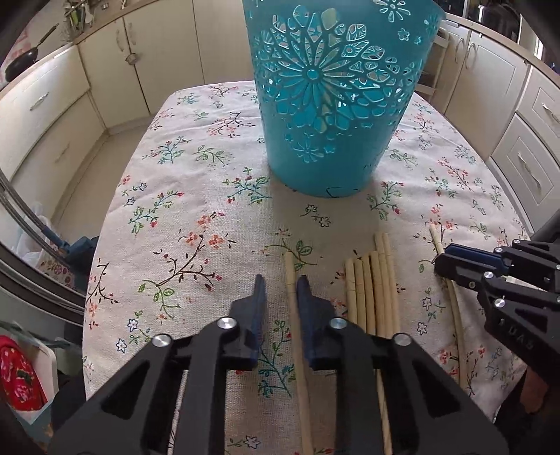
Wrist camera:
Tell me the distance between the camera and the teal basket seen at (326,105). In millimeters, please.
The depth is 98 mm.
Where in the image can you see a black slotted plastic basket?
I can't see the black slotted plastic basket here.
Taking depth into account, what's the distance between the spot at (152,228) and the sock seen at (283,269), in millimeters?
I can't find the sock in this picture.
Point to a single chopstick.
(291,280)
